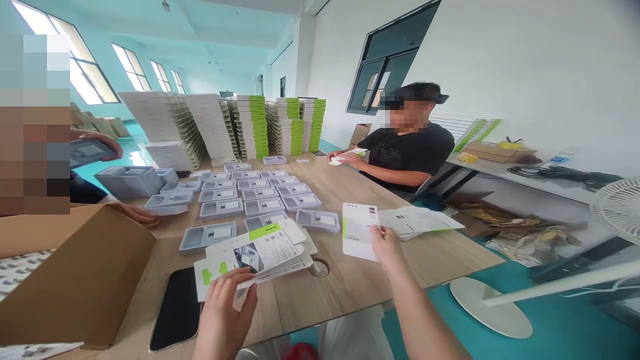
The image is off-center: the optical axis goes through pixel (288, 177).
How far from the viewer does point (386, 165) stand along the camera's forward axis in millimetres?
914

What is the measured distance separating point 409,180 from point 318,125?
0.733 metres

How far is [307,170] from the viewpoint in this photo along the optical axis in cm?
91.4

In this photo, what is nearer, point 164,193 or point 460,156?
point 164,193

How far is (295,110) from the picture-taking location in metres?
1.004

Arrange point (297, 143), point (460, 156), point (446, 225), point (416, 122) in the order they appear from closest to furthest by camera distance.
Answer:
point (446, 225) < point (416, 122) < point (297, 143) < point (460, 156)

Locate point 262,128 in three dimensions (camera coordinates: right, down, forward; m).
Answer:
(-0.156, -0.393, 0.928)

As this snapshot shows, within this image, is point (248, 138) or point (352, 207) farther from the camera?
point (248, 138)

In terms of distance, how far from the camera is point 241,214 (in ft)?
1.768

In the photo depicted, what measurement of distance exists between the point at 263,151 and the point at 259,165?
149 millimetres

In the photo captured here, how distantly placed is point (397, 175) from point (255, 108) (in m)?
0.859

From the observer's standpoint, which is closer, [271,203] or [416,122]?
[271,203]

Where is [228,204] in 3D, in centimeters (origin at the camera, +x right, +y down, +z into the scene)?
(-22.1, 13.1, 57.1)

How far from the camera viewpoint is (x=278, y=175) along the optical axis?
2.630 ft

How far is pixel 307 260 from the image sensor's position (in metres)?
0.370

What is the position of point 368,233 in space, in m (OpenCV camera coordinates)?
(0.198, 0.182, 0.382)

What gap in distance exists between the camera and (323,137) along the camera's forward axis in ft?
13.627

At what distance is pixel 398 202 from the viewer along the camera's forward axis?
0.666 m

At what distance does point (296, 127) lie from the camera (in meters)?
1.002

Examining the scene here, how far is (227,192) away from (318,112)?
2.952 ft

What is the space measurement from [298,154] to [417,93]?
0.727 metres

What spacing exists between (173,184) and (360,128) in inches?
94.63

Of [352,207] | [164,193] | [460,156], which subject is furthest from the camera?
[460,156]
